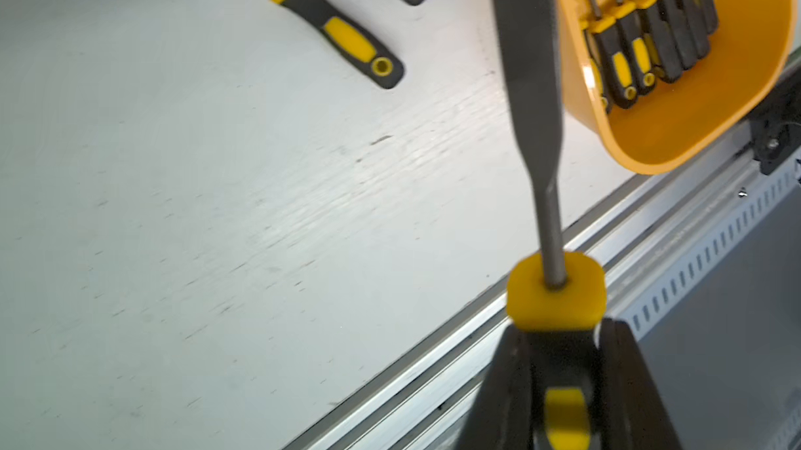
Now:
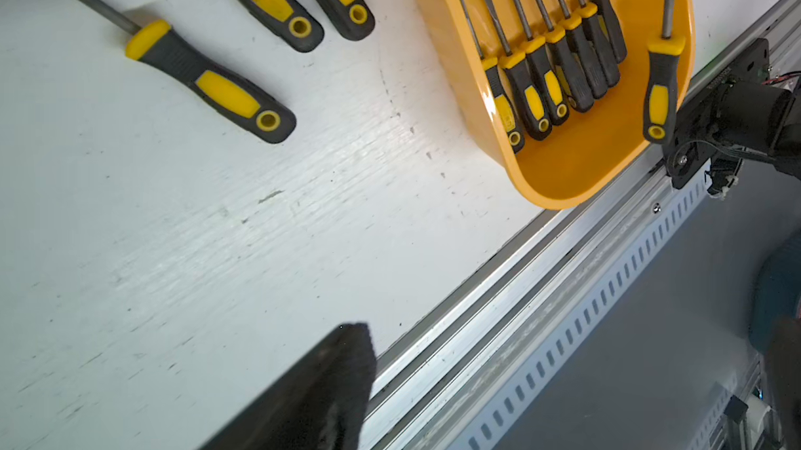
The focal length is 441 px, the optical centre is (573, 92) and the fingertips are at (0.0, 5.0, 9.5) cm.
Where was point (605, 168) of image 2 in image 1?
[695, 138]
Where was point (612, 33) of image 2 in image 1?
[704, 2]
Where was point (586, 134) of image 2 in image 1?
[674, 105]
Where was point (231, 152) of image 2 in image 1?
[350, 95]
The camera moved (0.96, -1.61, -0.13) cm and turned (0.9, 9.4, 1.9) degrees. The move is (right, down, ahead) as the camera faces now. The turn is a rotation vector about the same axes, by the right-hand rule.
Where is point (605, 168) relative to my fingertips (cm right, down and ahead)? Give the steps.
Same point in image 1: (695, 138)
Lens distortion: small
Without the rotation = (695, 138) rotated by (-0.9, -9.4, -1.9) degrees = (622, 141)
Shift in y = 141 - 168 = -27 px
Pixels from centre = 141 - 92 = 49 px
Depth = (focal length * move down - pixels from centre * move ahead) / shift = (441 * (-1.61) - 49 * (-0.13)) / (-27) = (-710.01 - (-6.37)) / (-27) = -703.64 / (-27) = 26.1 cm
Right of the camera ~ 1.9 cm
Down from the camera ~ 4.2 cm
From the fingertips = (right, down, depth) - fingertips = (1.9, 4.2, 26.1) - (0.0, 5.0, 9.5) = (1.9, -0.8, 16.6) cm
Between the fingers? no
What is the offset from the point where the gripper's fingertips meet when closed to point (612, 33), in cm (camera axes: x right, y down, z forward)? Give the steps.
Same point in image 1: (704, 2)
Lens distortion: small, but non-square pixels can throw off triangulation
Depth by eye ~ 31.8 cm
Right of the camera ~ 2.8 cm
Down from the camera ~ -4.0 cm
From the fingertips = (right, down, depth) - fingertips = (2.8, -4.0, 31.8) - (0.0, 5.0, 9.5) = (2.8, -9.0, 22.3) cm
Between the fingers? no
